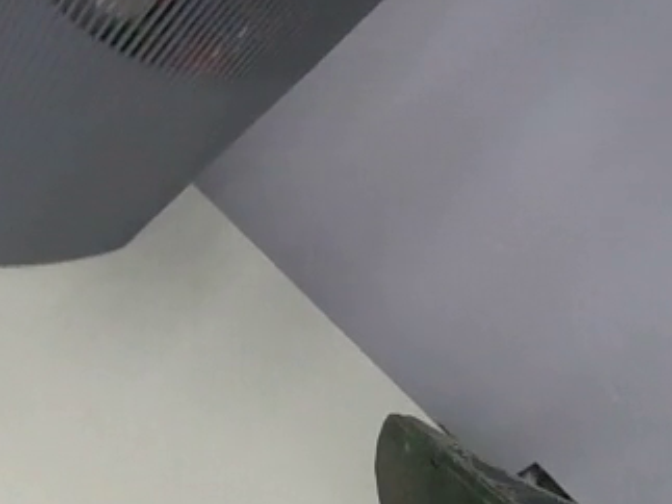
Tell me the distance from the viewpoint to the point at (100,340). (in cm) 59.3 cm
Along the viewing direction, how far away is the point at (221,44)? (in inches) 18.6 in
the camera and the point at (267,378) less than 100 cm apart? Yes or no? yes
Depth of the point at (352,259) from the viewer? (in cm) 82.3 cm
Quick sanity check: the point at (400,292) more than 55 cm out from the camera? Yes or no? yes
